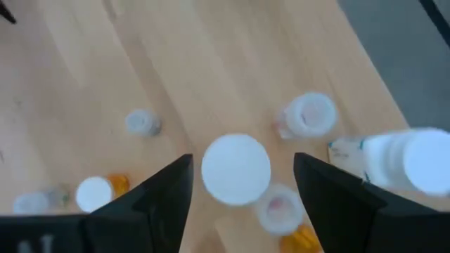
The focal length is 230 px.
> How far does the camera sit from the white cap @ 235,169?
Roughly 128 millimeters
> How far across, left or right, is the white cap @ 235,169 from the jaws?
Left: 4 millimeters
